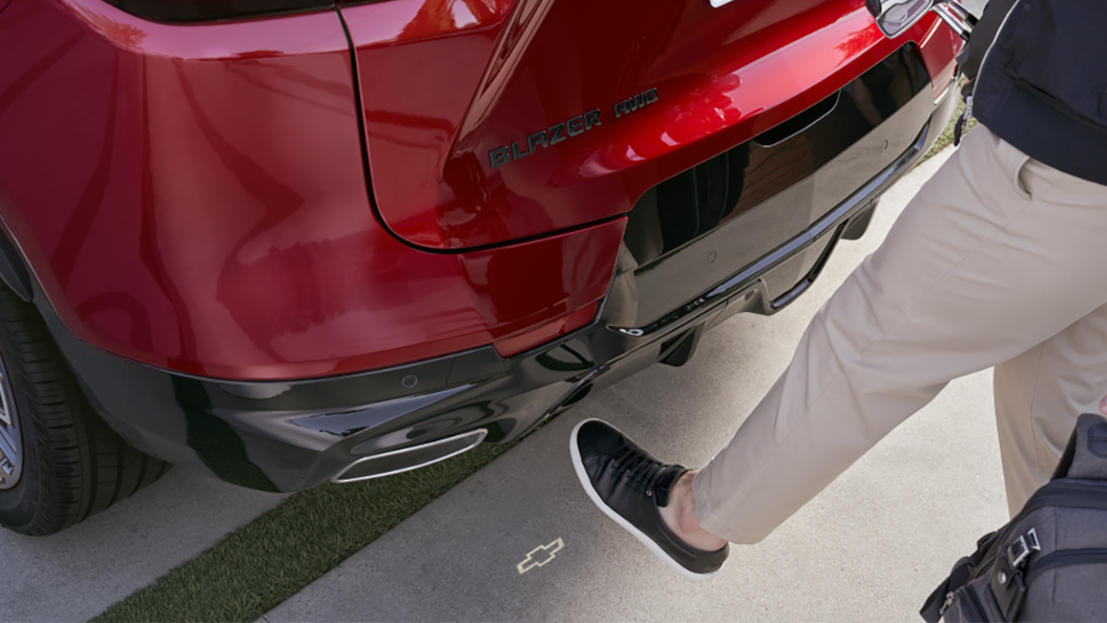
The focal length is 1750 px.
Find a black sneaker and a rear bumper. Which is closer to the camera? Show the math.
Black sneaker: pixel (635, 495), depth ≈ 241.4 cm
Rear bumper: pixel (480, 375), depth ≈ 208.3 cm
Comparison: 208.3 < 241.4
Closer: rear bumper
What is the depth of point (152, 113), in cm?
190.1
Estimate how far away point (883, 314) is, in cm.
205.4
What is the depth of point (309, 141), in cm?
192.8
